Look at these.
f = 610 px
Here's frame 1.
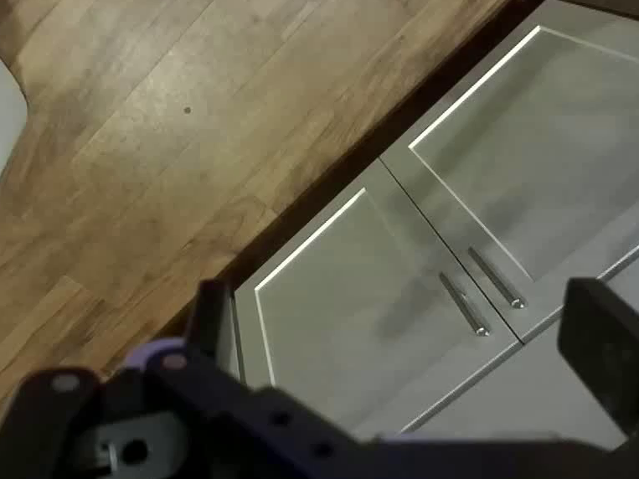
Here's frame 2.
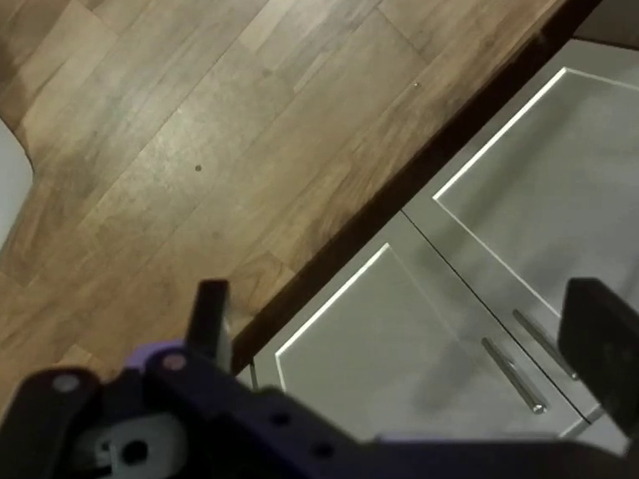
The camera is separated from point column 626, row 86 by 0.91 meters.
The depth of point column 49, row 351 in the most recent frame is 1.27 meters.
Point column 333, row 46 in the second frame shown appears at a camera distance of 1.14 meters.
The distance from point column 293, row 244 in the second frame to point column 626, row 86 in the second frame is 0.66 meters.
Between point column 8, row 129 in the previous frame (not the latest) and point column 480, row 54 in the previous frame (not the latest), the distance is 0.93 meters.
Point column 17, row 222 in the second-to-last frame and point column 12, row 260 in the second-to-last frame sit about 0.09 meters from each other.
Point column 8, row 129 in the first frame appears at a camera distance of 1.02 meters.
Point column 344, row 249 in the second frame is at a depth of 1.32 meters.
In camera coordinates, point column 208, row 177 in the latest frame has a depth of 1.19 meters.
